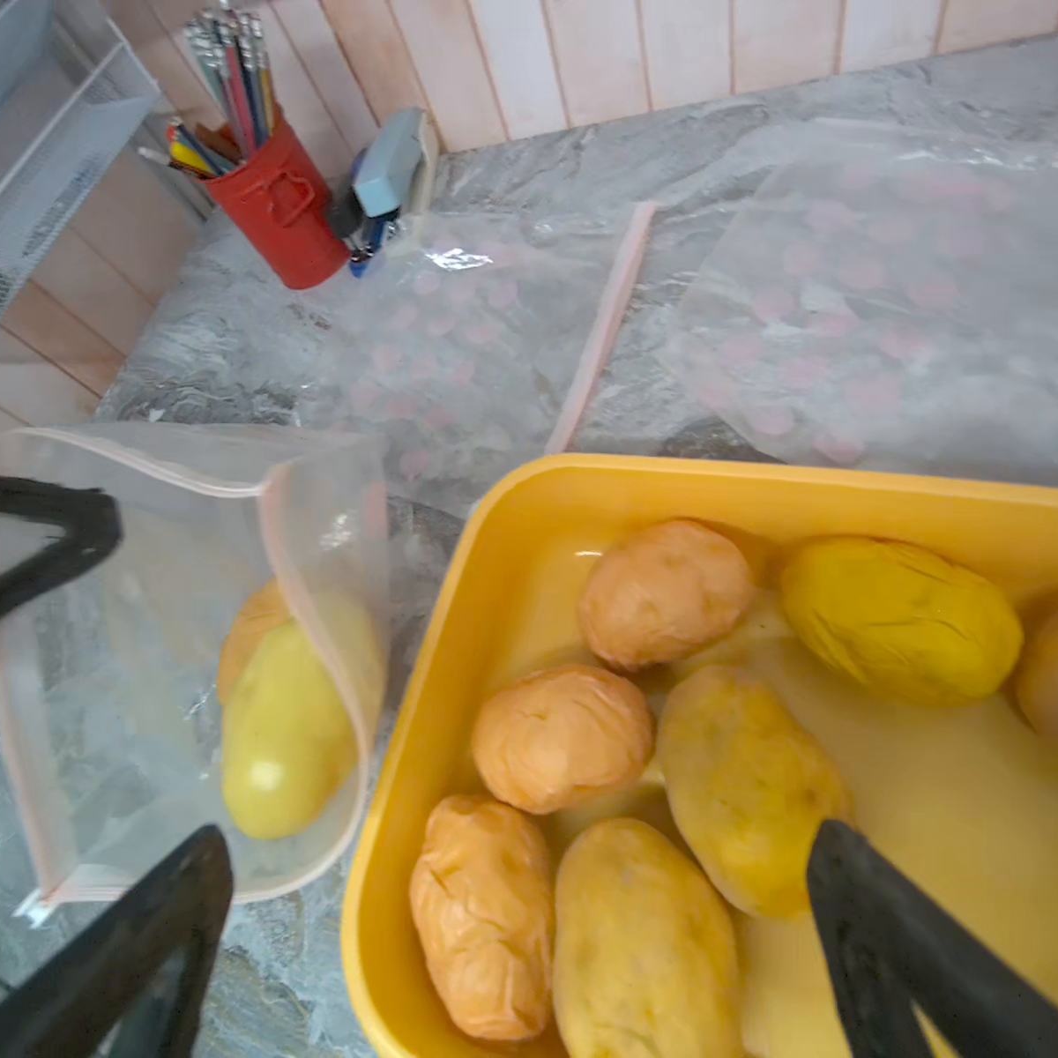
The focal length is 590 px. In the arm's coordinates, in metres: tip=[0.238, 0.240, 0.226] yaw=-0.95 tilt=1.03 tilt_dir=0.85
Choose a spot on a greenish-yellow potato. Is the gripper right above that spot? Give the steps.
Greenish-yellow potato: pixel (643, 964)
Spot straight below the gripper: (677, 877)
Gap right in the picture: about -0.013 m
Gap up in the picture: about -0.025 m
Picture right, in the arm's axes = (cos(yaw), sin(yaw)) = (cos(-0.95), sin(-0.95)) = (0.582, -0.813)
Picture up, in the arm's axes = (-sin(yaw), cos(yaw)) = (0.813, 0.582)
Move = gap right * picture right + gap up * picture up = -0.013 * (0.582, -0.813) + (-0.025) * (0.813, 0.582) = (-0.028, -0.004) m
Target = tip + move = (0.238, 0.240) + (-0.028, -0.004) = (0.210, 0.236) m
Length of the move = sqrt((-0.028)^2 + (-0.004)^2) = 0.028 m
Lined up (within 0.02 m)? 0.028 >= 0.02, so no
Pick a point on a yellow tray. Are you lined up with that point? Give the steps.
Yellow tray: pixel (1048, 850)
Spot straight below the gripper: (677, 877)
Gap right in the picture: about 0.137 m
Gap up in the picture: about 0.011 m
Picture right, in the arm's axes = (cos(yaw), sin(yaw)) = (cos(-0.95), sin(-0.95)) = (0.582, -0.813)
Picture up, in the arm's axes = (-sin(yaw), cos(yaw)) = (0.813, 0.582)
Move = gap right * picture right + gap up * picture up = 0.137 * (0.582, -0.813) + 0.011 * (0.813, 0.582) = (0.089, -0.105) m
Target = tip + move = (0.238, 0.240) + (0.089, -0.105) = (0.327, 0.135) m
Length of the move = sqrt(0.089^2 + (-0.105)^2) = 0.138 m
Lined up (within 0.02 m)? 0.138 >= 0.02, so no
